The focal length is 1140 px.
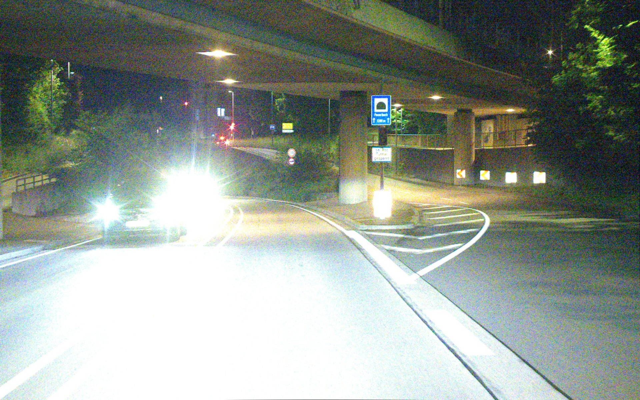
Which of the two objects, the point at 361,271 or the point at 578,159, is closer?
the point at 361,271

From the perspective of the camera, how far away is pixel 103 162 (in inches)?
1740

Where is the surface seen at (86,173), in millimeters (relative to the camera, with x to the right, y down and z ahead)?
(-8597, -821, 42366)

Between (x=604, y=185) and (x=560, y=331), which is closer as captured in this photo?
(x=560, y=331)

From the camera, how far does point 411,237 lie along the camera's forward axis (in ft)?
87.6

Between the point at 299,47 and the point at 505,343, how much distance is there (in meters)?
26.2

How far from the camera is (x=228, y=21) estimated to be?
30.5 m

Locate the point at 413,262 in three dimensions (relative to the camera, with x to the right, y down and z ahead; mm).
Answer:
(1576, 1098, 18917)

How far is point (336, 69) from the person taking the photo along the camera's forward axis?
134 ft

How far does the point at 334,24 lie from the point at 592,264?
60.5 feet

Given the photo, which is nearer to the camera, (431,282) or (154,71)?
(431,282)

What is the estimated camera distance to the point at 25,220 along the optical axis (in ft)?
108

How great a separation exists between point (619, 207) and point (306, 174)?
3716 centimetres

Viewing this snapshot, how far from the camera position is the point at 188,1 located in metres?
27.8

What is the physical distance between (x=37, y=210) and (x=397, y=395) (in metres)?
31.1

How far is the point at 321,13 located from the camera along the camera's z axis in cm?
3352

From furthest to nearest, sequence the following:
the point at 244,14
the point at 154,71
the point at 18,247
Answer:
the point at 154,71, the point at 244,14, the point at 18,247

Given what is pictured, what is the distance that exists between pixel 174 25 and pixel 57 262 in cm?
844

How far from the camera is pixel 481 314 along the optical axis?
1230 centimetres

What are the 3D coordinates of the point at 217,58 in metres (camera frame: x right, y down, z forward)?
(-3.21, -4.39, 36.73)

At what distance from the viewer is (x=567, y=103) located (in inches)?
1848

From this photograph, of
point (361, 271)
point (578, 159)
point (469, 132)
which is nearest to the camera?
point (361, 271)

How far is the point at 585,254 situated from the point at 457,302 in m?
8.15
